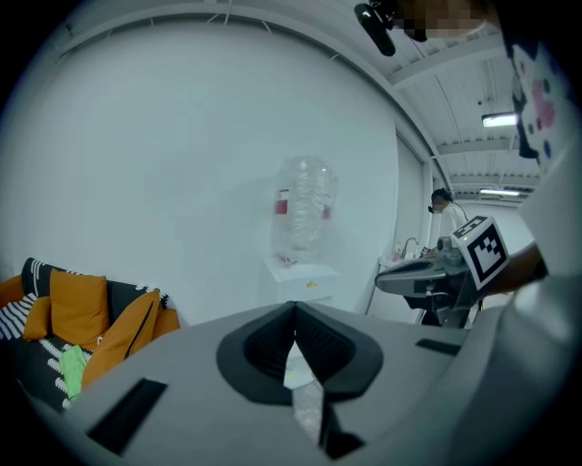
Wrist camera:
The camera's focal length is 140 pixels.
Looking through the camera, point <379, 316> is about 1.091m away.
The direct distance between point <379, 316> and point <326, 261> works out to 0.912m.
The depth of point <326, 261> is 0.897m.
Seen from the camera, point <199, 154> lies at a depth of 0.532m.
